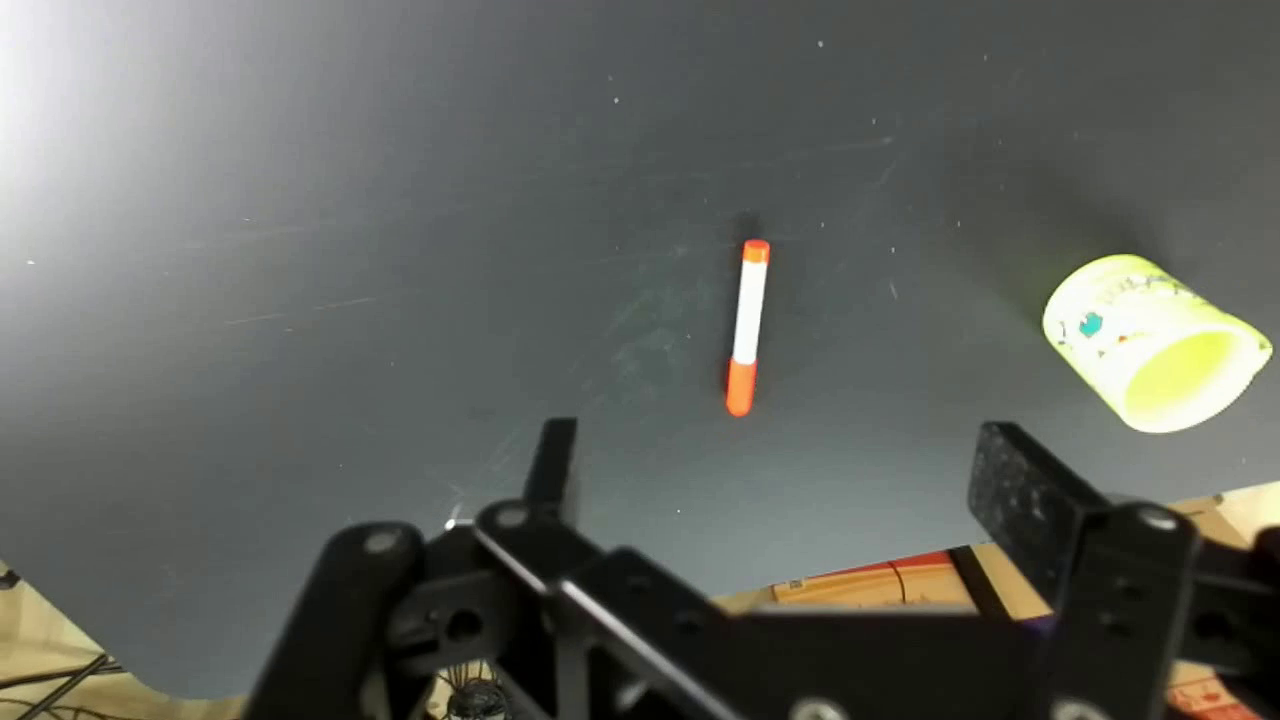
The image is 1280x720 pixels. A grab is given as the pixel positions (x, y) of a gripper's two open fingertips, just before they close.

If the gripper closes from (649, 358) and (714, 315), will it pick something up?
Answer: No

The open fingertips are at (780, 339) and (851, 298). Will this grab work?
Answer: No

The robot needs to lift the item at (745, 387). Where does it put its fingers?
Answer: [[719, 329], [767, 327]]

